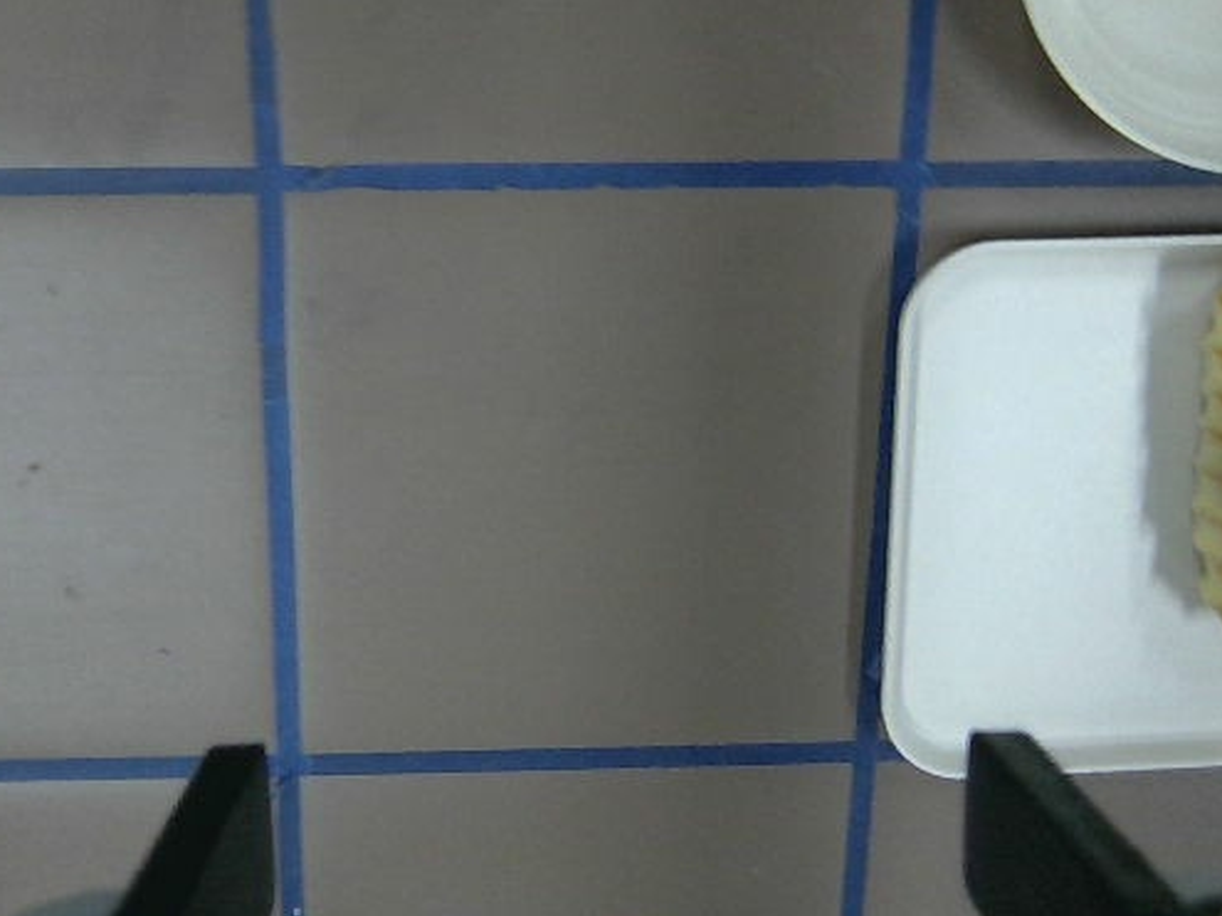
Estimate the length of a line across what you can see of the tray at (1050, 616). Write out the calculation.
Physical size: about 22.1 cm
Opposite edges: (1096, 240), (1096, 769)
Size in the image = 769 - 240 = 529 px
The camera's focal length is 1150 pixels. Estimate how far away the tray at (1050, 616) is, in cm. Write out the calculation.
Distance = focal length * physical size / size in the image = 1150 * 22.1 / 529 = 48.0 cm
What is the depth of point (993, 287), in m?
0.438
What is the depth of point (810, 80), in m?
0.422
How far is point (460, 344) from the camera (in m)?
0.438
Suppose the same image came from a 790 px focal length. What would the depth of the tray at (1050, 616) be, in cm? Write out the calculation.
Distance = focal length * physical size / size in the image = 790 * 22.1 / 529 = 33.0 cm
